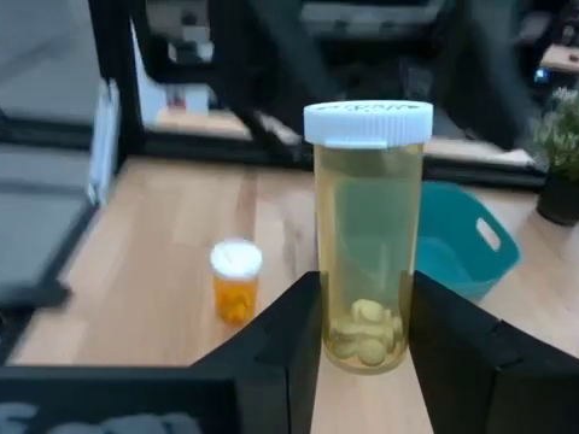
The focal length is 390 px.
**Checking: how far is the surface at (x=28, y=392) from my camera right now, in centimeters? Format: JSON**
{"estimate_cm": 3.8}

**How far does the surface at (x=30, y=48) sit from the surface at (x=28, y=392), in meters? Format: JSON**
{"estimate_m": 3.795}

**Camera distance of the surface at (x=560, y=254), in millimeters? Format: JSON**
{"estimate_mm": 509}

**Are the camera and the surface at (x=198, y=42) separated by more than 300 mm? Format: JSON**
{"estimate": false}

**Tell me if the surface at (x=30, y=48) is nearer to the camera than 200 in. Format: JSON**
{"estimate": true}

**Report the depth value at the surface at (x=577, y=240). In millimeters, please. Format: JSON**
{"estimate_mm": 544}

